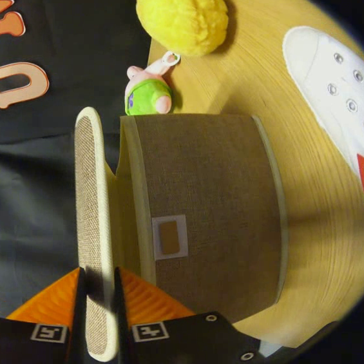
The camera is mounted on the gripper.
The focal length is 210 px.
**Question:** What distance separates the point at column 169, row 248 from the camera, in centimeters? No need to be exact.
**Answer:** About 17 cm.

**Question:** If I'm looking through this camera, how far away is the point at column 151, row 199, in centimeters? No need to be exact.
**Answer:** About 17 cm.

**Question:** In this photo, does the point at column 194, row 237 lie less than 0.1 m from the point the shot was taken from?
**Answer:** No.

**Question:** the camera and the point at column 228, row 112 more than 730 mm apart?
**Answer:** No.

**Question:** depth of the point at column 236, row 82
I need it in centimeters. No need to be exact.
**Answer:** About 26 cm.

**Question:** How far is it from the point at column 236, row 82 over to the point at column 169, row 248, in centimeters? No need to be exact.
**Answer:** About 25 cm.

